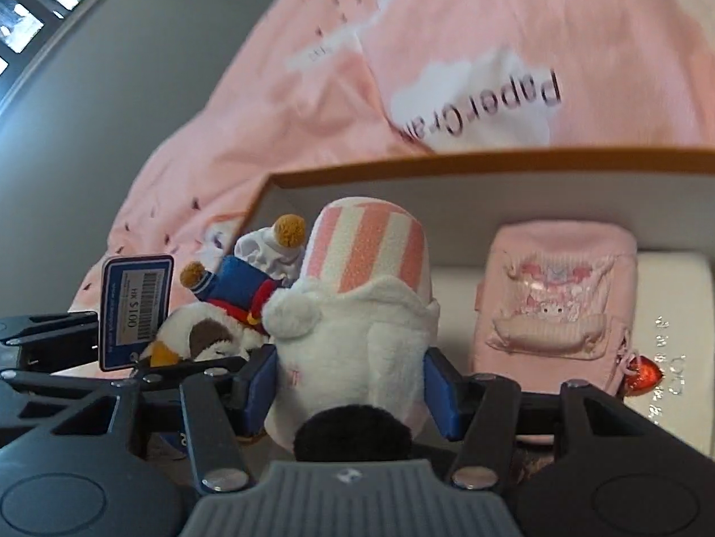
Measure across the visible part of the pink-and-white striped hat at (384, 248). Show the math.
Physical size ≈ 4.4 cm
Endpoints: (309, 238), (427, 255)
Size in the image = √((427 − 309)² + (255 − 238)²) = 119 px
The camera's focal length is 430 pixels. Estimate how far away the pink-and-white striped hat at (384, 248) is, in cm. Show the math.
Depth = focal length × physical size / size in the image = 430 × 4.4 / 119 = 15.9 cm
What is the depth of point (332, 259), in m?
0.146
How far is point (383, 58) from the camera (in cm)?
38.6
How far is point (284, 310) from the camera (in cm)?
13.1
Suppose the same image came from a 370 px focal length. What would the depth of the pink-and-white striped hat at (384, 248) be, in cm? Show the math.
Depth = focal length × physical size / size in the image = 370 × 4.4 / 119 = 13.7 cm
